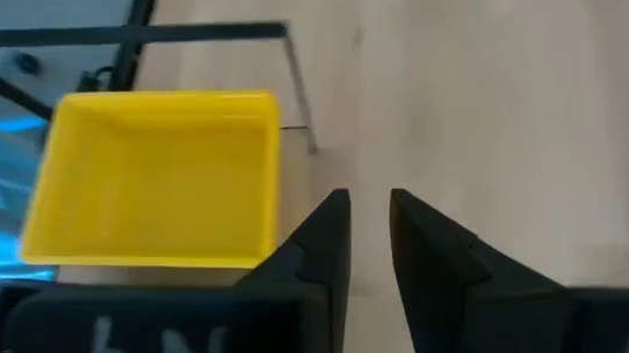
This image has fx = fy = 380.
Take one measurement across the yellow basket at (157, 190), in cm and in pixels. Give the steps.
Actual size ≈ 15.4 cm
Edges: (39, 179), (277, 179)
Size in the image = 277 - 39 = 238 px
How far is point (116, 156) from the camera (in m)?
0.29
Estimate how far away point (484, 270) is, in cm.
6.3
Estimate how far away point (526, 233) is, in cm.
32.0
